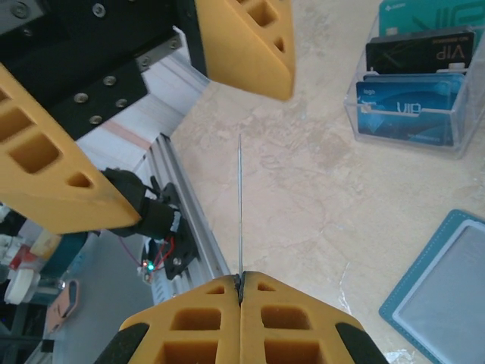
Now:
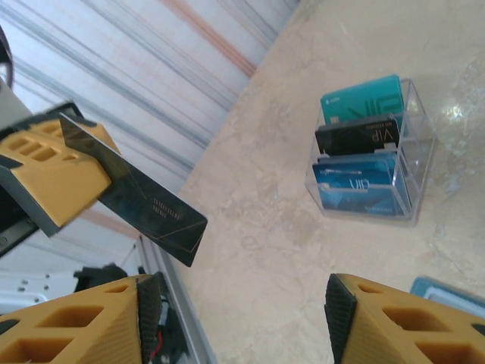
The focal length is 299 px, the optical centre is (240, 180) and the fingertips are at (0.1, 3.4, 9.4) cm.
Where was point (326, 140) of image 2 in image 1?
[378, 55]
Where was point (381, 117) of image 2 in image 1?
[455, 30]
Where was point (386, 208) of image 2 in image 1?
[433, 136]
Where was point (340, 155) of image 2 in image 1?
[392, 73]
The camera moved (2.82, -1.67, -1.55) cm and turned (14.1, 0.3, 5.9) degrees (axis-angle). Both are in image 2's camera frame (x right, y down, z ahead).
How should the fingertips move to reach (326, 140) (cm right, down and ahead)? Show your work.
Match in image 1: (378, 55)
Lens distortion: small
Corrected for the turn = (378, 55) rotated by (-14.1, -0.3, -5.9) degrees = (357, 123)
Parallax in x = 357 - 326 = 31 px
Pixels from centre = 357 - 240 = 117 px
Depth = (focal length · move right - pixels from centre · move ahead) / parallax = (299 · 2.82 - 117 · (-1.55)) / 31 = (843.18 - (-181.35)) / 31 = 1024.53 / 31 = 33.0 cm
Right of the camera = (x - centre x) · depth / focal length = (326 - 240) · 33.0 / 299 = 9.5 cm
Down from the camera = (y - centre y) · depth / focal length = (140 - 180) · 33.0 / 299 = -4.4 cm
Offset = (right, down, depth) - fingertips = (9.5, -4.4, 33.0) - (0.1, 3.4, 9.4) = (9.4, -7.8, 23.6) cm
Between the fingers? no
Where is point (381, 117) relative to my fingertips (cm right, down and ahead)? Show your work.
Match in image 1: (455, 30)
Lens distortion: small
Corrected for the turn = (455, 30) rotated by (-14.1, -0.3, -5.9) degrees = (422, 95)
Parallax in x = 422 - 381 = 41 px
Pixels from centre = 422 - 240 = 182 px
Depth = (focal length · move right - pixels from centre · move ahead) / parallax = (299 · 2.82 - 182 · (-1.55)) / 41 = (843.18 - (-282.1)) / 41 = 1125.28 / 41 = 27.4 cm
Right of the camera = (x - centre x) · depth / focal length = (381 - 240) · 27.4 / 299 = 12.9 cm
Down from the camera = (y - centre y) · depth / focal length = (117 - 180) · 27.4 / 299 = -5.8 cm
Offset = (right, down, depth) - fingertips = (12.9, -5.8, 27.4) - (0.1, 3.4, 9.4) = (12.8, -9.2, 18.0) cm
Between the fingers? no
